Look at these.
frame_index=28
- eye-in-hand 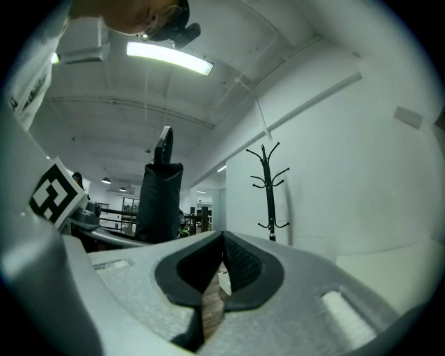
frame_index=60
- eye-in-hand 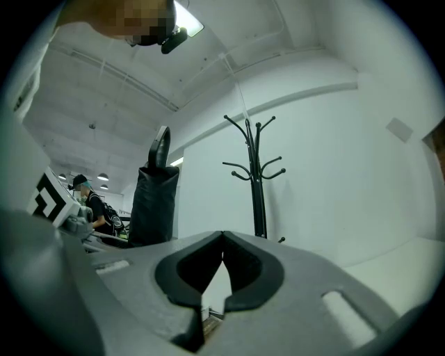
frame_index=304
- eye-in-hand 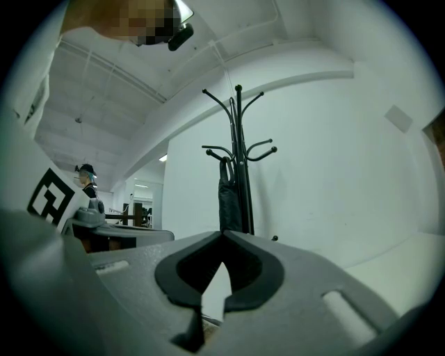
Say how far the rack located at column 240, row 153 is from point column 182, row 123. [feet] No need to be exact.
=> 4 ft
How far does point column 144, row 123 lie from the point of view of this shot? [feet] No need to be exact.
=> 9 ft
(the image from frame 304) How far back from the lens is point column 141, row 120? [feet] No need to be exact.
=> 9 ft
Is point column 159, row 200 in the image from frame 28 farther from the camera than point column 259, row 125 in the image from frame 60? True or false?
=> False
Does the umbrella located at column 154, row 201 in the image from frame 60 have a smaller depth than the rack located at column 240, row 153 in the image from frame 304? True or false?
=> True
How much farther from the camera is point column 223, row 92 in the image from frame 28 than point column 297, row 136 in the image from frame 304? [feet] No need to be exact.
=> 5 ft
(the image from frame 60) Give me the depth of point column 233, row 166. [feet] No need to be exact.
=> 3 ft
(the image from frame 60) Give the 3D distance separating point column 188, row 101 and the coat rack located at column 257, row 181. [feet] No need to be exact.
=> 9 ft
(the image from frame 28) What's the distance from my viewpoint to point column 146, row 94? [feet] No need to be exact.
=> 6 ft
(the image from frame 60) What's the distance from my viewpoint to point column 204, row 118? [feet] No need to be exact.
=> 5 ft
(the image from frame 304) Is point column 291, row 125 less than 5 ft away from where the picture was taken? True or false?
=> True
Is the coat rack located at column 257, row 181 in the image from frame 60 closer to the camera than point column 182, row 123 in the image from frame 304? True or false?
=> True
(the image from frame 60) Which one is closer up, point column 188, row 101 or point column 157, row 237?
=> Point column 157, row 237
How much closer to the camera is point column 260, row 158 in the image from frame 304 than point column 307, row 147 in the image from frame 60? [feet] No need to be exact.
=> 1 ft
